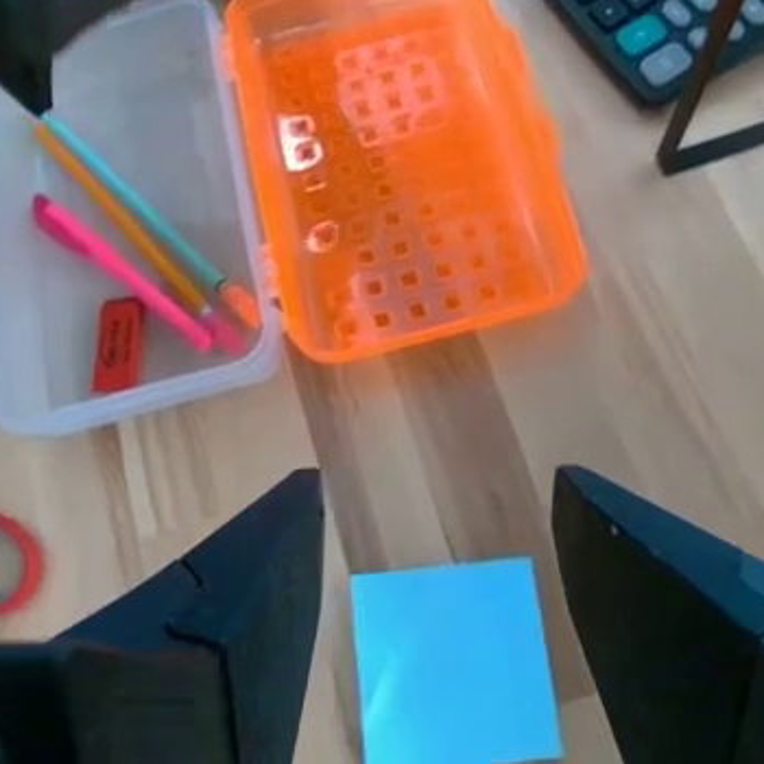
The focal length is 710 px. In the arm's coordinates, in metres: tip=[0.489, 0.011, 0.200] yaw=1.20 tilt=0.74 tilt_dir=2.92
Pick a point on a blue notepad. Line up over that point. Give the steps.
Blue notepad: pixel (455, 645)
Spot straight below the gripper: (468, 592)
Offset right in the image ≈ -0.006 m
Offset up in the image ≈ -0.021 m
Image right, in the arm's axes = (cos(yaw), sin(yaw)) = (cos(1.20), sin(1.20)) = (0.362, 0.932)
Image up, in the arm's axes = (-sin(yaw), cos(yaw)) = (-0.932, 0.362)
Move = offset right × image right + offset up × image up = -0.006 × (0.362, 0.932) + (-0.021) × (-0.932, 0.362) = (0.017, -0.013) m
Target = tip + move = (0.489, 0.011) + (0.017, -0.013) = (0.506, -0.002) m
Distance to move = √(0.017² + (-0.013)²) = 0.021 m
Lined up before moving (within 0.02 m)? 0.021 ≥ 0.02, so no
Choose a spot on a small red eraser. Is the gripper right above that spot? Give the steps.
Small red eraser: pixel (118, 343)
Spot straight below the gripper: (468, 592)
Offset right in the image ≈ -0.163 m
Offset up in the image ≈ 0.115 m
Image right, in the arm's axes = (cos(yaw), sin(yaw)) = (cos(1.20), sin(1.20)) = (0.362, 0.932)
Image up, in the arm's axes = (-sin(yaw), cos(yaw)) = (-0.932, 0.362)
Move = offset right × image right + offset up × image up = -0.163 × (0.362, 0.932) + 0.115 × (-0.932, 0.362) = (-0.166, -0.110) m
Target = tip + move = (0.489, 0.011) + (-0.166, -0.110) = (0.323, -0.099) m
Distance to move = √((-0.166)² + (-0.110)²) = 0.199 m
Lined up (within 0.02 m)? 0.199 ≥ 0.02, so no
